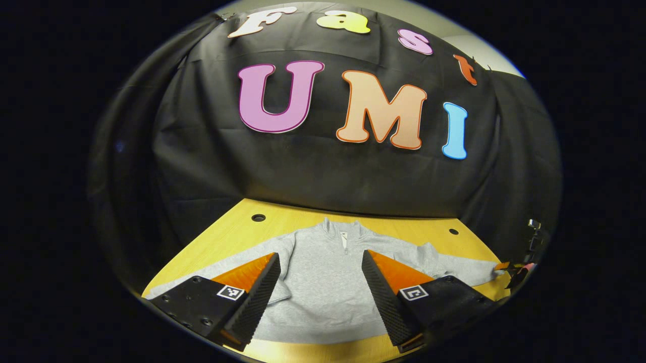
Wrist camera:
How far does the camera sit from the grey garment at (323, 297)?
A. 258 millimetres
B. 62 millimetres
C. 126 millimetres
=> A
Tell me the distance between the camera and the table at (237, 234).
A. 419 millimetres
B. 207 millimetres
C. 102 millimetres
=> A
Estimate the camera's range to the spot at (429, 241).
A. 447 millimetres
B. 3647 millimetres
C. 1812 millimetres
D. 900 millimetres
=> A
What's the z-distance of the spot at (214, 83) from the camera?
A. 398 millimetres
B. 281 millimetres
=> A
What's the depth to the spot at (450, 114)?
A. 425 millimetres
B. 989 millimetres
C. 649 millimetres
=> A
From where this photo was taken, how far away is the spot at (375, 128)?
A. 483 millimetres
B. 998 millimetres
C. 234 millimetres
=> A
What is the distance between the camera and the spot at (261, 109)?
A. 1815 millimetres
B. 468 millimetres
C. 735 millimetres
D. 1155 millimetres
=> B
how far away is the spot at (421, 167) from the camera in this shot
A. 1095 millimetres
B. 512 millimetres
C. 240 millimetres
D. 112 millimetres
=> B
